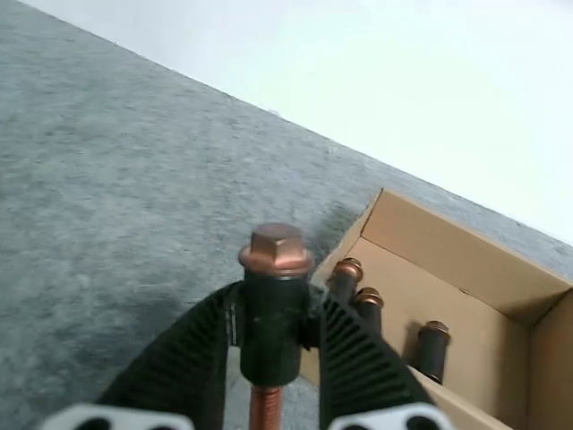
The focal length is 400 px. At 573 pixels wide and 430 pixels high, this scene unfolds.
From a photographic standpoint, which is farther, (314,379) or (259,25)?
(259,25)

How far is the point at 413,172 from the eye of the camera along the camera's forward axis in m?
0.454

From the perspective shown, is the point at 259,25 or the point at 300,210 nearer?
the point at 300,210

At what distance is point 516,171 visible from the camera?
0.416 metres

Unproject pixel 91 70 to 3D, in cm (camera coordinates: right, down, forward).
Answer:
(-22.0, -15.5, 43.4)

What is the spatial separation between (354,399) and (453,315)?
9.34 inches

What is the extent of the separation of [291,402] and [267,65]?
0.361 m

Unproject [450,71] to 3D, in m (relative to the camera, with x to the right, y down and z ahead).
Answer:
(0.149, -0.140, 0.393)

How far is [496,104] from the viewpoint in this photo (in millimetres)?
393

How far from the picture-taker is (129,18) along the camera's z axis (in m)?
0.485

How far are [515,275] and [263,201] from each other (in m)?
0.200

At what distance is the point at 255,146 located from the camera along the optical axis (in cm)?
40.8

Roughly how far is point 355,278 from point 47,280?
0.186 m

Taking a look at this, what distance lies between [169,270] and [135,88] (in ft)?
0.847

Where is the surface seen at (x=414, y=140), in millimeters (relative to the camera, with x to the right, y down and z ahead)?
(127, -81, 436)

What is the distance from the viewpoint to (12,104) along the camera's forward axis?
347 millimetres

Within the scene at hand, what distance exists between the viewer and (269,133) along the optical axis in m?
0.437

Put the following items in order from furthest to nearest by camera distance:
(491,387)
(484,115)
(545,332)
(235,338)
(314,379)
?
(484,115) > (545,332) > (491,387) > (314,379) > (235,338)

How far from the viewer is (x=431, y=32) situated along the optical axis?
38.3cm

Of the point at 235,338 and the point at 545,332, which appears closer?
the point at 235,338

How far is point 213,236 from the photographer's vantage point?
29.0 cm

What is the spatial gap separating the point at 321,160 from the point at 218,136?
0.353 ft

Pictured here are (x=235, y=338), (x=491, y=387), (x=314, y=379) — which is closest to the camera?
(x=235, y=338)
